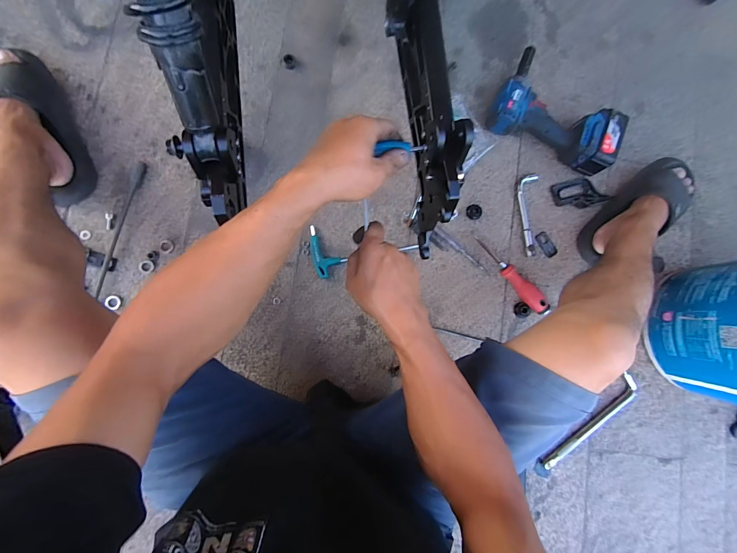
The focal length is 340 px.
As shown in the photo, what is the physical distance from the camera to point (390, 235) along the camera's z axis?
2.144ft

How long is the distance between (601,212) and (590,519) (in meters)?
0.585

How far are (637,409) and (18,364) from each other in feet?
3.075

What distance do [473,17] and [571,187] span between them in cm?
40.8

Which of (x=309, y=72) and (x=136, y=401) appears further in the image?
(x=309, y=72)

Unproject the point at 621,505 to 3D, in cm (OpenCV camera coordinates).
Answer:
(47.9, 43.2, 65.1)

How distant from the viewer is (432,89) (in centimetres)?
36.7

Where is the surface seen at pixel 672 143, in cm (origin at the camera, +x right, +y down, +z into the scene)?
(63.7, -27.7, 72.1)

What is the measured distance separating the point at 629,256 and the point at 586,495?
0.454 metres

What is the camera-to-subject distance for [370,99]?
66.8 centimetres

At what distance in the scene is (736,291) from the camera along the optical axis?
534mm

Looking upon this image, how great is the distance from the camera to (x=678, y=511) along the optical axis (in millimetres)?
664

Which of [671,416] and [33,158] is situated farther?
[671,416]

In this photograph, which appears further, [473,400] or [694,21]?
[694,21]

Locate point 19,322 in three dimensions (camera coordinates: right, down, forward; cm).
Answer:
(-32.2, 4.2, 31.9)

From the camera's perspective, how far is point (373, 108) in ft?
2.187

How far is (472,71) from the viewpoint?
27.85 inches

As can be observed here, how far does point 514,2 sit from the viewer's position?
0.727m

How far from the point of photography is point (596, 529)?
642 mm

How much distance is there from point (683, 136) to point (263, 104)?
2.840 ft

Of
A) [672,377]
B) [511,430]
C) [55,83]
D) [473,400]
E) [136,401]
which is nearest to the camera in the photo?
[136,401]

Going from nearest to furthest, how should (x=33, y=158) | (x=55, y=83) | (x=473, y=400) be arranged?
(x=473, y=400)
(x=33, y=158)
(x=55, y=83)

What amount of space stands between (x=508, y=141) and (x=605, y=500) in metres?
0.713
